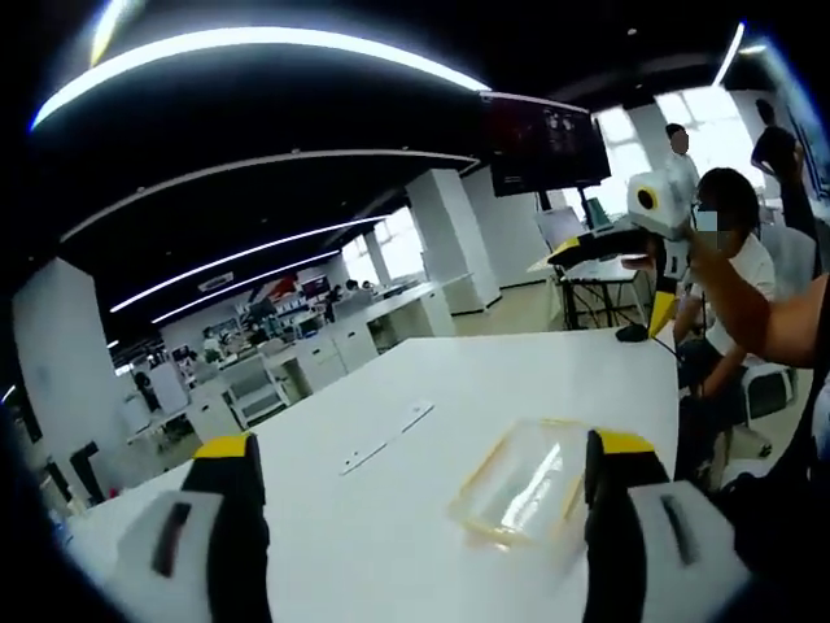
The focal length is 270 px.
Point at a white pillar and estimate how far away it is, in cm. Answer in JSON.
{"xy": [442, 210], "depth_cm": 431.8}
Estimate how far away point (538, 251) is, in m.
4.533
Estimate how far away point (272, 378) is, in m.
2.051
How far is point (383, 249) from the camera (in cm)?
608.7
